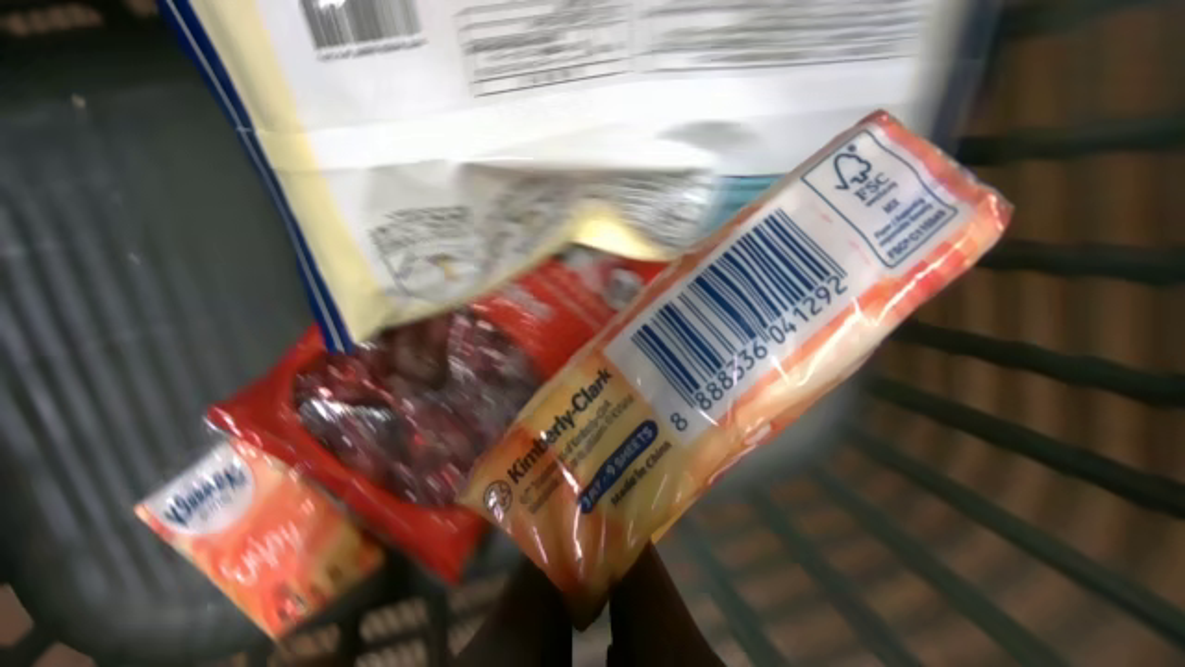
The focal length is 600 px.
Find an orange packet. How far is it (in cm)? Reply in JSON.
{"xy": [249, 521], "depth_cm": 21.7}
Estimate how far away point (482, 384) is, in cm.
21.6
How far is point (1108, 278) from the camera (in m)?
0.169
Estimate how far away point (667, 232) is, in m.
0.182
